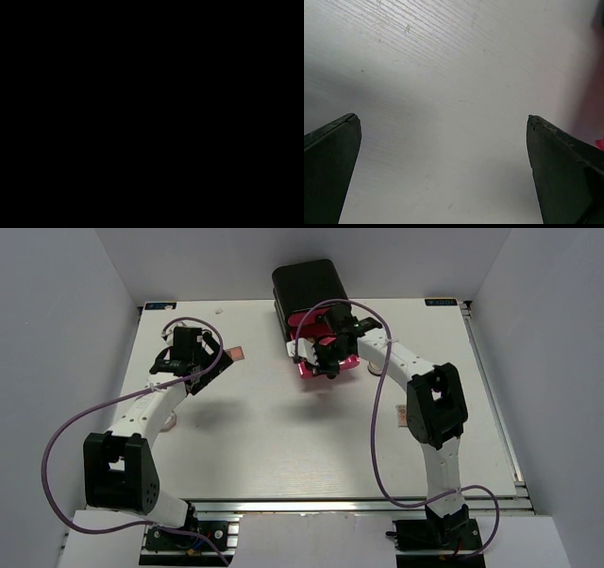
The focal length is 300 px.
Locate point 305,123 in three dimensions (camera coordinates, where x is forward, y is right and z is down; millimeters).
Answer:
(244, -122, 10)

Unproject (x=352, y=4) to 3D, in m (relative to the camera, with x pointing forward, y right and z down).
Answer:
(0.230, -0.081, -0.086)

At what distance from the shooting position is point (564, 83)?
34.5cm

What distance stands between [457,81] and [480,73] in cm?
2.6

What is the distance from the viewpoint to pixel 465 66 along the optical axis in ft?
0.944

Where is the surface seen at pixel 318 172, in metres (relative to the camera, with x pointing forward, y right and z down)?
(0.107, -0.048, 0.021)

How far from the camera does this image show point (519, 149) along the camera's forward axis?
34.6cm

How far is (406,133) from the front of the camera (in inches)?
11.14

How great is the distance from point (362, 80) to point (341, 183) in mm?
141

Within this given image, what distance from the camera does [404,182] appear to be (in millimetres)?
298

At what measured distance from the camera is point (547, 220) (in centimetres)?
11.9

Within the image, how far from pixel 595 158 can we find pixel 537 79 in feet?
0.812

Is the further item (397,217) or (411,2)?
(397,217)

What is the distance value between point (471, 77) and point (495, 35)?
4.8 cm

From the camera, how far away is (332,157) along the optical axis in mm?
117

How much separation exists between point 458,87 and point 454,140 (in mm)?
56

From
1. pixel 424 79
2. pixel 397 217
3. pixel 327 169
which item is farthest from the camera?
pixel 397 217

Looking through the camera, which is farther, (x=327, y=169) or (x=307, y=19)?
(x=307, y=19)

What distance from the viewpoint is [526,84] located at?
0.323m

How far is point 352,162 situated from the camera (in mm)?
142

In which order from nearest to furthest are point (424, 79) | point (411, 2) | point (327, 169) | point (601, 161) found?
point (601, 161)
point (327, 169)
point (411, 2)
point (424, 79)

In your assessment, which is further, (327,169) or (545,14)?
(545,14)

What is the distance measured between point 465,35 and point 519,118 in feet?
0.374
